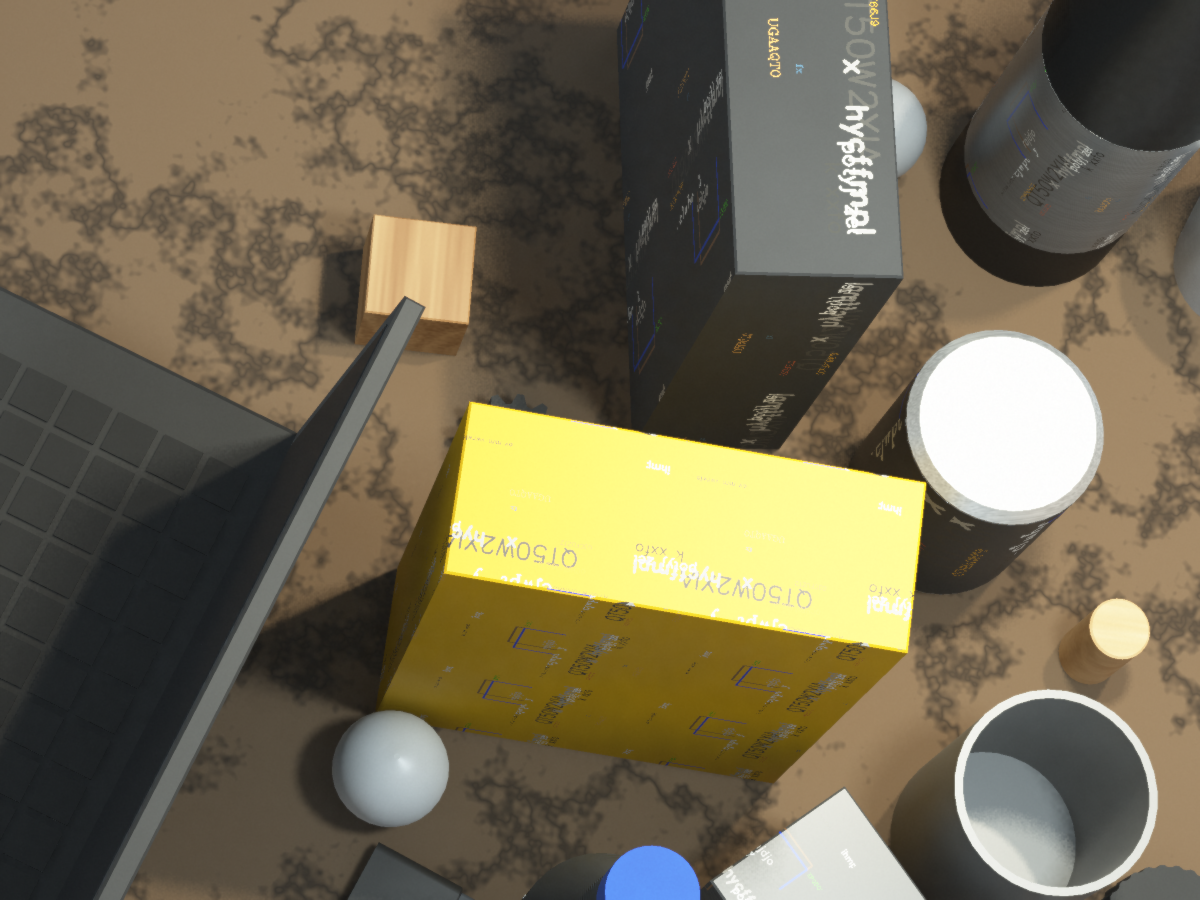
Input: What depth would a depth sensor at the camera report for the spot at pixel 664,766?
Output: Approximately 1.41 metres.
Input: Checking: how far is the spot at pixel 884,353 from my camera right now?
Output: Approximately 1.47 metres.
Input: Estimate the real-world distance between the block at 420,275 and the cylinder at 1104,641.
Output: Approximately 0.29 metres.
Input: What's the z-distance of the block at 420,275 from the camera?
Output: Approximately 1.41 metres.
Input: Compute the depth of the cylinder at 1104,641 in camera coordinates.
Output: Approximately 1.41 metres.
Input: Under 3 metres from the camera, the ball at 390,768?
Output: Yes.
